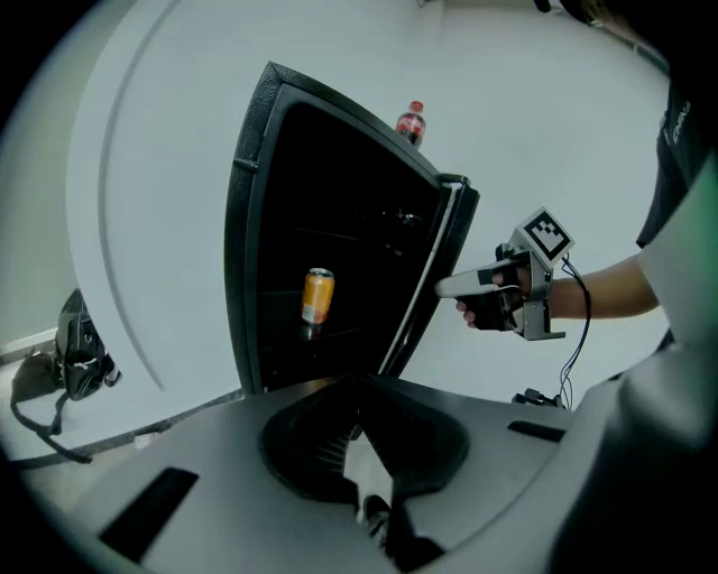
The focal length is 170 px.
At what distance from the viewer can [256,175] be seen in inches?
5.09

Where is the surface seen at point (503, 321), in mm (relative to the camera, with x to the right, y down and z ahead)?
(212, 51, 205)

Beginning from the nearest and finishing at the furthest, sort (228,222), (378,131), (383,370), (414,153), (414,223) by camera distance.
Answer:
(228,222) → (378,131) → (414,153) → (414,223) → (383,370)

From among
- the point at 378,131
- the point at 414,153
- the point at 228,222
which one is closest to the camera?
the point at 228,222

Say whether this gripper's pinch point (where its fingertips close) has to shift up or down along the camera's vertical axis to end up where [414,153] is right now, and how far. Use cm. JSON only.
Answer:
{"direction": "up", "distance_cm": 26.9}

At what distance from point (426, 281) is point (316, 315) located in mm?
258

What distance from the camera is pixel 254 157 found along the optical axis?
0.120 meters

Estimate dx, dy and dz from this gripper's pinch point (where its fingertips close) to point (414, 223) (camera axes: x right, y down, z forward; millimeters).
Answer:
(112, -194, 244)

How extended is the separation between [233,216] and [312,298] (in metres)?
0.234

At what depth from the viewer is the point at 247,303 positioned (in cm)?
17.8

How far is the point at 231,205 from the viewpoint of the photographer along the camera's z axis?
0.129m

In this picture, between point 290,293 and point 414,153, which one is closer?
point 414,153

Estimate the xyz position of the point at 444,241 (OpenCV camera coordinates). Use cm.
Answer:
(18.0, -9.7, 33.3)

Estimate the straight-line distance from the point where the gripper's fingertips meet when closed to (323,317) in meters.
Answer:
0.288

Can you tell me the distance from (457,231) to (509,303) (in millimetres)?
192

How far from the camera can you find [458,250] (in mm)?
338

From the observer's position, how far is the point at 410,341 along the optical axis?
0.425m

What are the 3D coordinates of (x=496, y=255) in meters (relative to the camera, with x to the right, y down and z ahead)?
(0.216, -0.050, 0.225)

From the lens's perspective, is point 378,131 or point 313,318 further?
point 313,318

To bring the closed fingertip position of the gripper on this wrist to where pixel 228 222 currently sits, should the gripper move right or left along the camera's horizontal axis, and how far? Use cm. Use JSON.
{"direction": "left", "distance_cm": 13.5}

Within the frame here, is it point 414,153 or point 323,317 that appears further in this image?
point 323,317

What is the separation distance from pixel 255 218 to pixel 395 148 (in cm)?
21.1

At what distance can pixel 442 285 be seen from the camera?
8.63 inches

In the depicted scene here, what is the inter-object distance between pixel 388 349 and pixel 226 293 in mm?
405

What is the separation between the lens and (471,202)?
0.299 metres

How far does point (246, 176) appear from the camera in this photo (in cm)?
12.4

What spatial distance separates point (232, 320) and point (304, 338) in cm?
18.0
